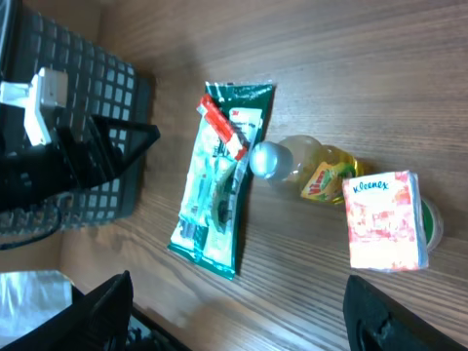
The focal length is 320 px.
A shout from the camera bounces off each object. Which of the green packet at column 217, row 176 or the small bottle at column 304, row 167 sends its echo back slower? the green packet
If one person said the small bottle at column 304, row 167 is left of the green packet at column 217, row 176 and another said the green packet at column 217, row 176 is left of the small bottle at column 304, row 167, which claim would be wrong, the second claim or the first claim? the first claim
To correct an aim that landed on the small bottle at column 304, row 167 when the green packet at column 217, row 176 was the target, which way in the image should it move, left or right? left
